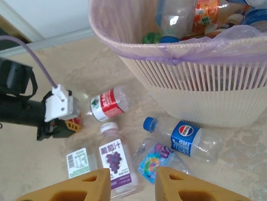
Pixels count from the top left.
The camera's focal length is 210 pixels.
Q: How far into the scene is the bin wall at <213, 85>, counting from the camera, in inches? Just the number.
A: 9.6
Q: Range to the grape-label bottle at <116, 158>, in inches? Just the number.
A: 17.2
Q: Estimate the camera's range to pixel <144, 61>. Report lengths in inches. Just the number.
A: 8.8
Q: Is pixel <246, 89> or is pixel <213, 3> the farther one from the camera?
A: pixel <213, 3>
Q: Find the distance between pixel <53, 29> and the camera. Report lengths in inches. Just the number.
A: 31.8
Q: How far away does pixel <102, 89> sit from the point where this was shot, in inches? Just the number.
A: 22.6
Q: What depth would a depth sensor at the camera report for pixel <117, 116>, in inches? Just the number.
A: 20.6
